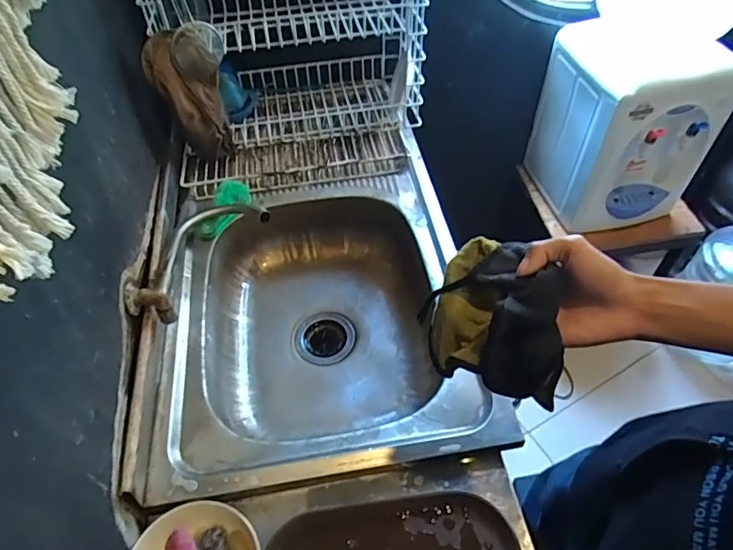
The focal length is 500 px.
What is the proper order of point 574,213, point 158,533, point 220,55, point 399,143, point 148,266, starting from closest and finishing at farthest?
point 158,533 < point 148,266 < point 220,55 < point 399,143 < point 574,213

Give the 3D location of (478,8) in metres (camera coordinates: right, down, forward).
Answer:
(0.258, -0.610, 1.154)

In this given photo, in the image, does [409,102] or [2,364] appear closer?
[2,364]

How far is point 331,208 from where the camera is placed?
994 mm

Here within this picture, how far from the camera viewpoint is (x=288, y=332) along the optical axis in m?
0.932

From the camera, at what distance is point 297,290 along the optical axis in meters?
0.984

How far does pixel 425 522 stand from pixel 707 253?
4.406 ft

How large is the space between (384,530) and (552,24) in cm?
115.9

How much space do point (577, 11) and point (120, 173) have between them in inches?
41.26

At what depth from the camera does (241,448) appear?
680 millimetres

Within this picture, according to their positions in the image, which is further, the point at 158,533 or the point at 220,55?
the point at 220,55

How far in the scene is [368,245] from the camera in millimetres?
1009

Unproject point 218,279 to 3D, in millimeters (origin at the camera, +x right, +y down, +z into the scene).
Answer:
(-272, 8, 924)

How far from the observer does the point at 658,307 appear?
0.403 metres

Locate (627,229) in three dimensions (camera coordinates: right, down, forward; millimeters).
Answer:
(700, -122, 1354)

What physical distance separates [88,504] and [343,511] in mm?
281

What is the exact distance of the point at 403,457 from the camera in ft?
2.142

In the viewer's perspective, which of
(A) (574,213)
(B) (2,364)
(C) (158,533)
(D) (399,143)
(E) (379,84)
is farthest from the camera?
(A) (574,213)

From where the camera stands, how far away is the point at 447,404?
0.707 metres

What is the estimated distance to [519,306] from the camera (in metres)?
0.413

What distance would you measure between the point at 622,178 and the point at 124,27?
3.717 ft

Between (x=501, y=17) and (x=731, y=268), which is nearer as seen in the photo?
(x=501, y=17)

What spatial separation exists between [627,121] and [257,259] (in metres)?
0.834
